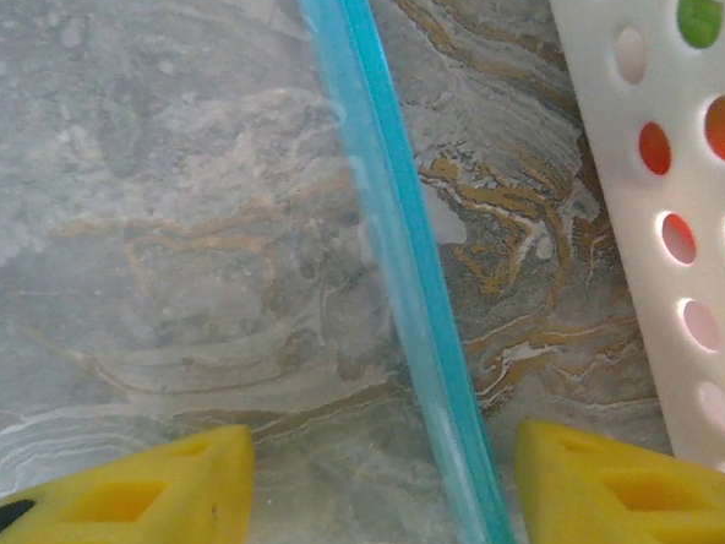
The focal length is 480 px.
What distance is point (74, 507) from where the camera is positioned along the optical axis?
0.065 metres

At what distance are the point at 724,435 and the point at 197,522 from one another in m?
0.084

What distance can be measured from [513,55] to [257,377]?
82mm

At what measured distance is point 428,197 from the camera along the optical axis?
96mm

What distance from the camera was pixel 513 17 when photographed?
0.306ft

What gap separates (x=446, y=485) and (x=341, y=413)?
27mm

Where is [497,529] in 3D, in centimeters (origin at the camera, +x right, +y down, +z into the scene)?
(2.8, 5.3, 9.9)

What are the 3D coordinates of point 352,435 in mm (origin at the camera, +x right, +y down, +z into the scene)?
(-2, 34, 99)

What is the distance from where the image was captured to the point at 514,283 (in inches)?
3.84

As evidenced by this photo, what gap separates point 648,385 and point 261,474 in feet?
0.274

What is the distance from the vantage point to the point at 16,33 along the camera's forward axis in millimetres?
91

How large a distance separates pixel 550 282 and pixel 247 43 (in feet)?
0.251

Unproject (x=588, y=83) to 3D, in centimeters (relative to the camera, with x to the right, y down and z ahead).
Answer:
(4.2, -3.5, 8.6)

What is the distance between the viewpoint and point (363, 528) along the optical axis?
101 mm

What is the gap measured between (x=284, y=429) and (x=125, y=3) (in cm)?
8.8

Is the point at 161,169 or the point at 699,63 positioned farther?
the point at 161,169

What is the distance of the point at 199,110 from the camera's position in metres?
0.093

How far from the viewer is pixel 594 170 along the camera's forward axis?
0.316ft

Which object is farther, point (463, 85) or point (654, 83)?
point (463, 85)

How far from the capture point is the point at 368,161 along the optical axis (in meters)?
0.095

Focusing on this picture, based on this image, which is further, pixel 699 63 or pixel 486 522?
pixel 486 522
